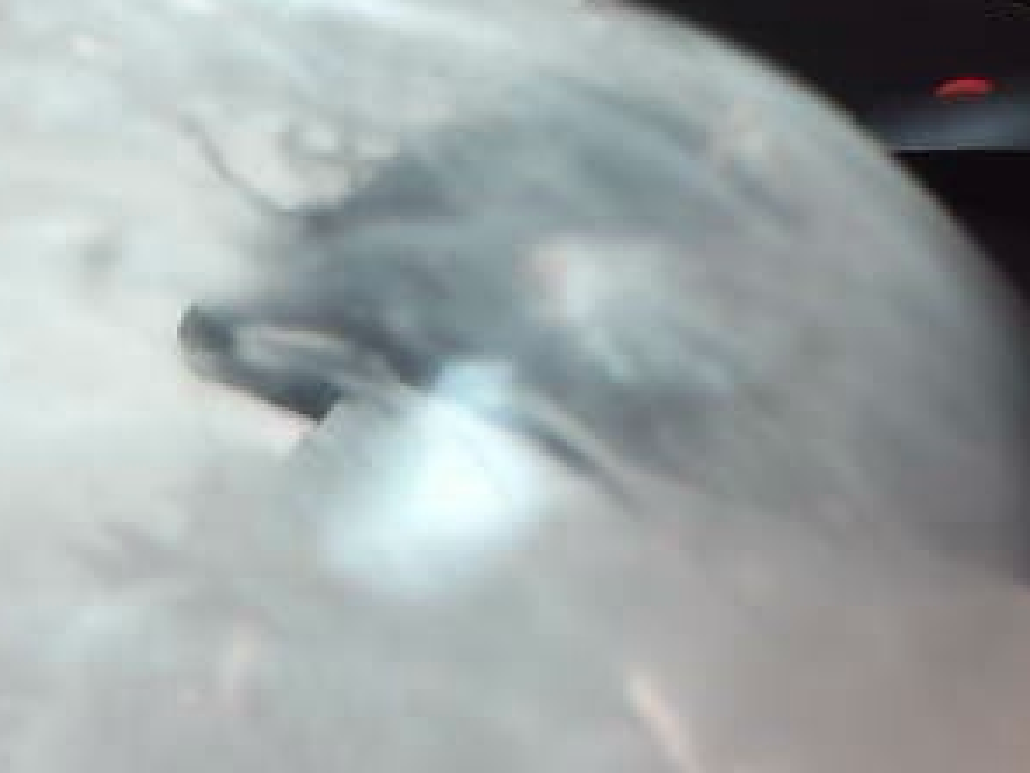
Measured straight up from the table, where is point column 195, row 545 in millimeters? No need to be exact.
Its height is 0 mm.

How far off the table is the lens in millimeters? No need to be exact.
The camera is at 165 mm.

